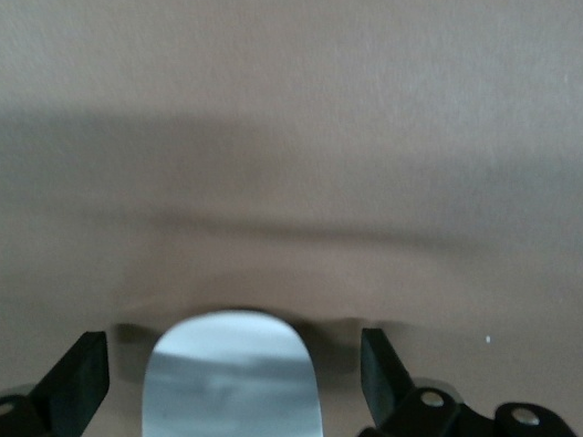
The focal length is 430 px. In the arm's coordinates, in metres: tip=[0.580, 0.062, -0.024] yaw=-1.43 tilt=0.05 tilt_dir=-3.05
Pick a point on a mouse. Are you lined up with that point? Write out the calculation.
Mouse: at (233, 376)
Spot straight below the gripper: (236, 338)
Error right in the image ~ 0.000 m
Error up in the image ~ -0.004 m
Image right, in the arm's axes = (cos(yaw), sin(yaw)) = (cos(-1.43), sin(-1.43)) = (0.140, -0.990)
Image up, in the arm's axes = (-sin(yaw), cos(yaw)) = (0.990, 0.140)
Move = error right * image right + error up * image up = 0.000 * (0.140, -0.990) + (-0.004) * (0.990, 0.140) = (-0.004, -0.001) m
Target = tip + move = (0.580, 0.062) + (-0.004, -0.001) = (0.576, 0.061) m
Distance to move = sqrt((-0.004)**2 + (-0.001)**2) = 0.004 m
Lined up (within 0.02 m)? 0.004 < 0.02, so yes
